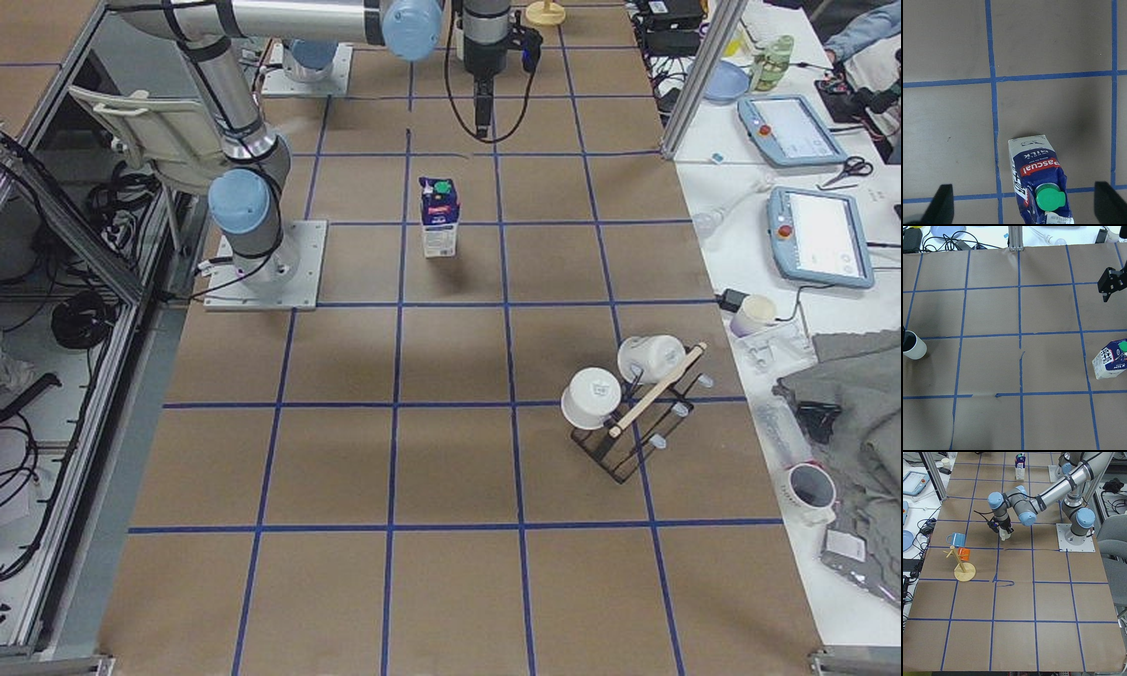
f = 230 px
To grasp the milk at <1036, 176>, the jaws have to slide right.
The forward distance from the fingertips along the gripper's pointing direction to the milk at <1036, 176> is 12.9 cm.
